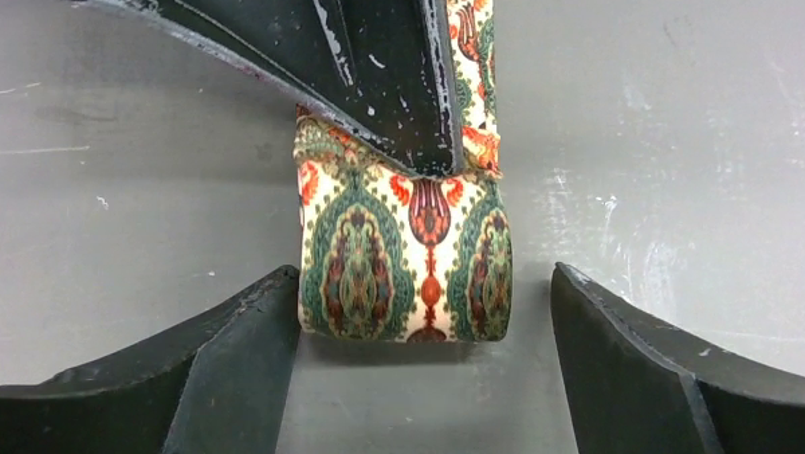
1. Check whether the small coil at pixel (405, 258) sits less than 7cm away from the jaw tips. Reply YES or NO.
YES
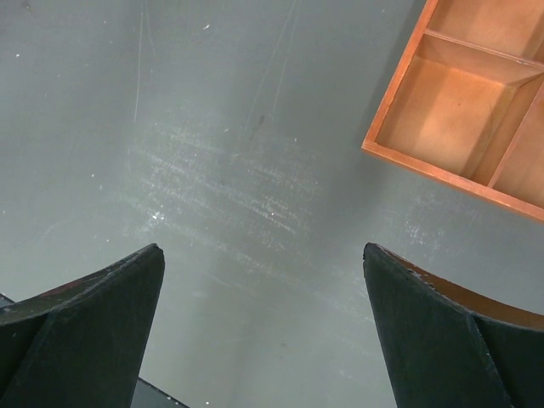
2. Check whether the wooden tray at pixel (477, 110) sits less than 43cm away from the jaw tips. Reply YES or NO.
YES
